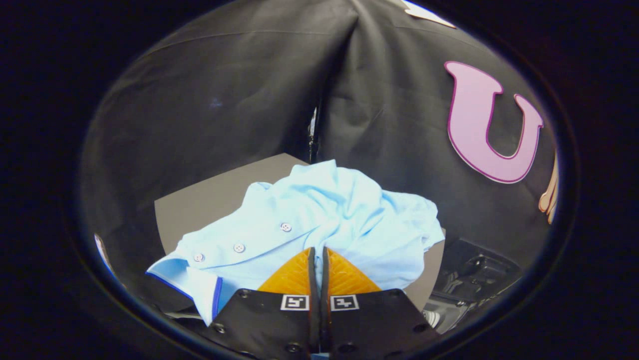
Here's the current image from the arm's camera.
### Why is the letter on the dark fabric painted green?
It's not green; it's pinkish-purple.

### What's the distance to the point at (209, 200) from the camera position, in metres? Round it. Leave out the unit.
0.21

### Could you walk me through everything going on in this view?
A light blue garment with buttons and dark blue edging lies crumpled on a grey surface, right in front of a gripper with black and orange fingers. Dark fabric hangs behind it, with a pinkish-purple letter U on the right. The whole view is seen through a round, dark-edged lens.

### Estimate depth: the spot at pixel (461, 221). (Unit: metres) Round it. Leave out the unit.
0.33

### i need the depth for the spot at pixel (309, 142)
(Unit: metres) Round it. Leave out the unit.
0.44

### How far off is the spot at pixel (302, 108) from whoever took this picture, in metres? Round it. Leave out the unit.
0.32

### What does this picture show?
A gripper with orange-lined fingers is in front of a crumpled light blue buttoned garment, with dark fabric behind.

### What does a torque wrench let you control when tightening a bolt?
How much turning force is applied

